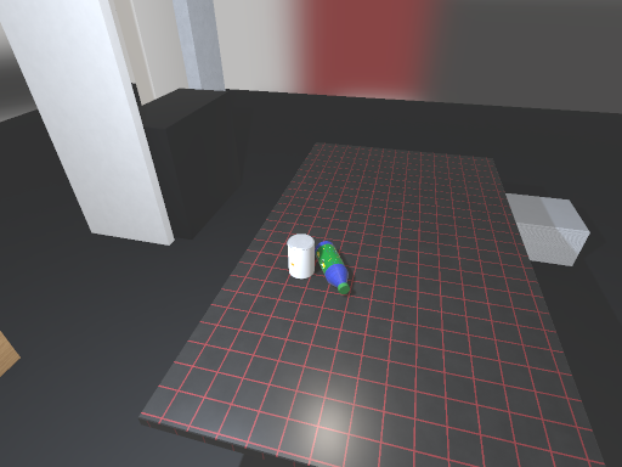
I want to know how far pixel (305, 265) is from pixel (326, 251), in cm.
8 cm
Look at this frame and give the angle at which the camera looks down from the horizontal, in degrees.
35 deg
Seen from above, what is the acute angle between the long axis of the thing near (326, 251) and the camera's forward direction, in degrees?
15 deg
